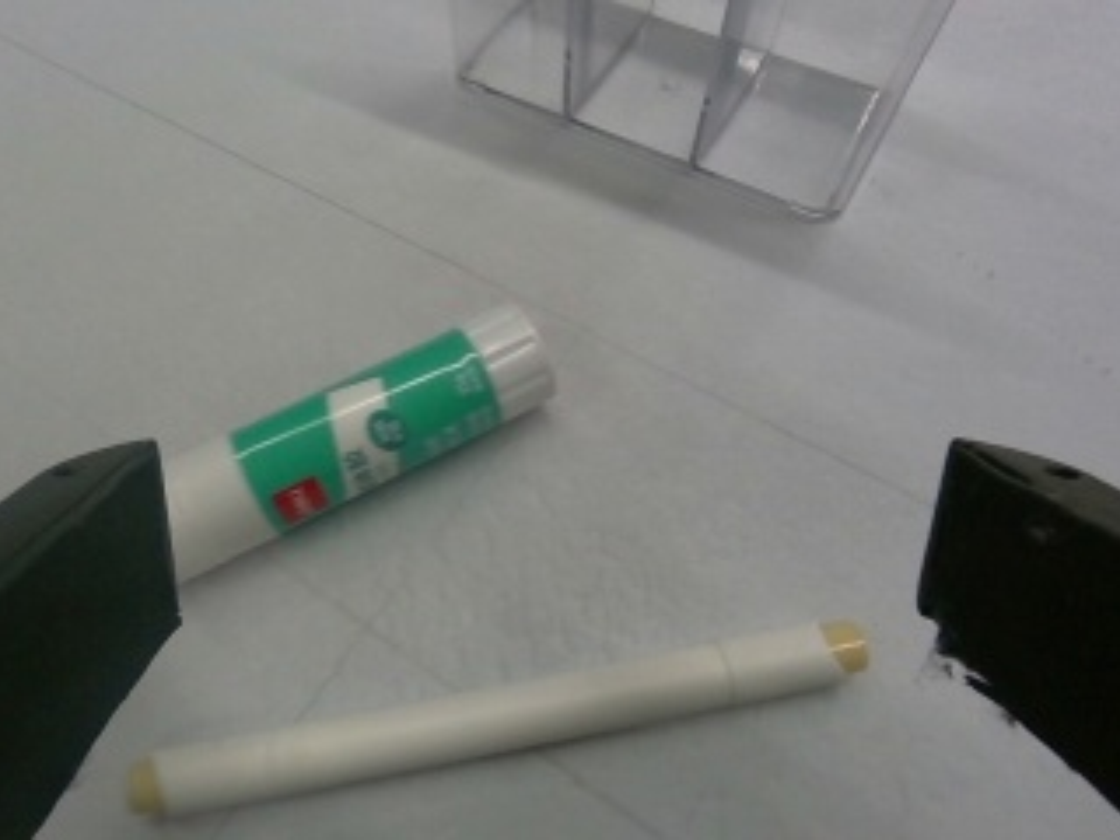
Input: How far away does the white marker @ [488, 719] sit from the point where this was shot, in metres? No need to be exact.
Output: Approximately 0.15 metres.
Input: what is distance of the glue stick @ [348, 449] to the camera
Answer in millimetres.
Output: 164 millimetres, roughly.
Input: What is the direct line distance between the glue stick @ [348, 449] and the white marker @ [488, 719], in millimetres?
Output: It's about 62 millimetres.
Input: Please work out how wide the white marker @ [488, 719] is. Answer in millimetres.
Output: Best guess: 12 millimetres.
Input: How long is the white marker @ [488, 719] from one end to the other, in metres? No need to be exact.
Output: Approximately 0.15 metres.
